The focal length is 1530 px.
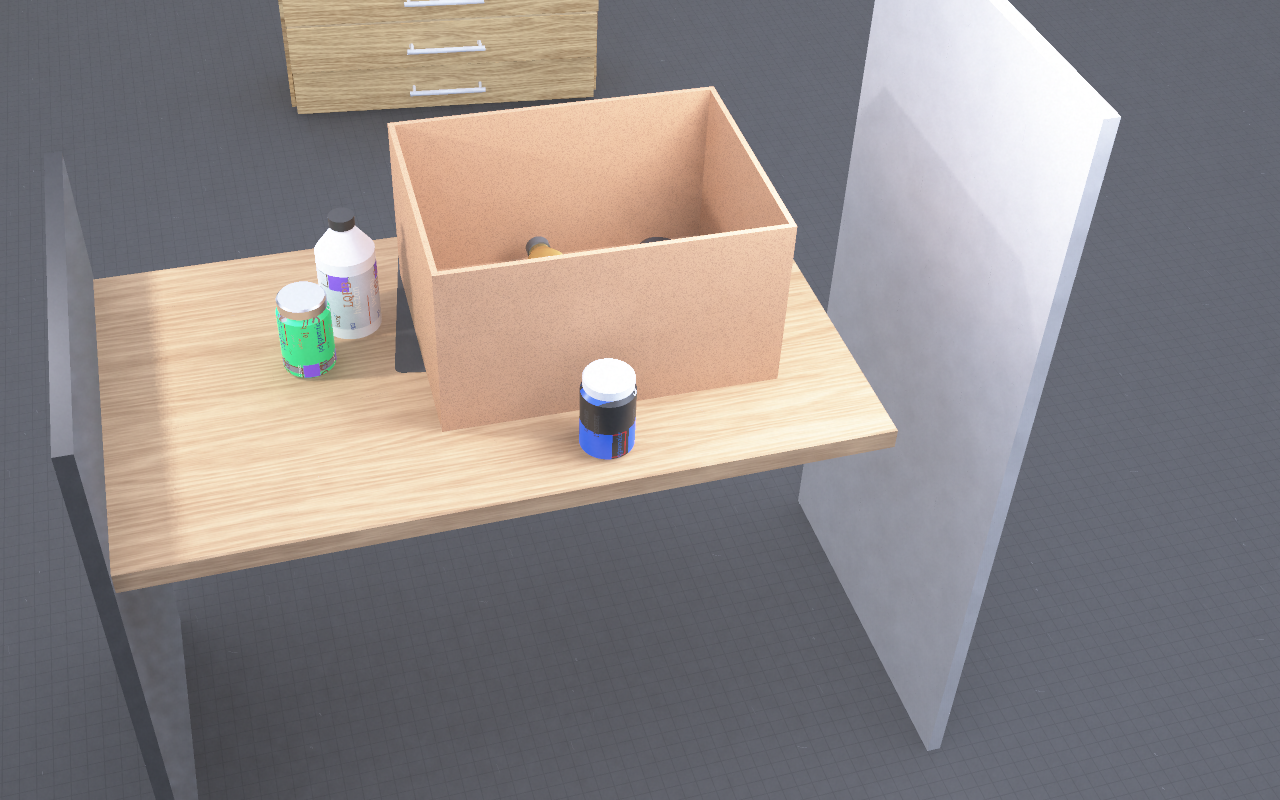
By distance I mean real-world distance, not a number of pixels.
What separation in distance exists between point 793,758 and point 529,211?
0.89 metres

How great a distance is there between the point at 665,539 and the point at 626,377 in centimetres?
91.4

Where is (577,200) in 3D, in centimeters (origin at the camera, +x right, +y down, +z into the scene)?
(-7.9, -25.1, 192.5)

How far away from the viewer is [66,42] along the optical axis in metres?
3.64

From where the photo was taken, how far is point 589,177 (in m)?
1.91

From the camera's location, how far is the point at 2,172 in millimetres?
3229

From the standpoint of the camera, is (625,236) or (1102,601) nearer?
(625,236)

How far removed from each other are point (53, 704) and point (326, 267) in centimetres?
90.4

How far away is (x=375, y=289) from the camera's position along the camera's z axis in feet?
5.96

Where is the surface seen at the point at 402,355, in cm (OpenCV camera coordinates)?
(-28.2, -5.3, 181.6)

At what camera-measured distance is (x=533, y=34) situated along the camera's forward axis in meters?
3.36

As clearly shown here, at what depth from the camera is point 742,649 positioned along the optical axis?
235.8 cm

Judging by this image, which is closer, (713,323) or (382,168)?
(713,323)

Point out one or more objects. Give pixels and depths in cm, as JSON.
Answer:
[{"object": "bottle", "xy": [349, 276], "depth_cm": 177.3}]

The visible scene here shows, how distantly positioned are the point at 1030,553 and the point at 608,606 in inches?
27.89

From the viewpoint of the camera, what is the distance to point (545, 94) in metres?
3.50

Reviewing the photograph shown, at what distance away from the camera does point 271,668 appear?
2.30 metres

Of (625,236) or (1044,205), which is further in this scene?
(625,236)
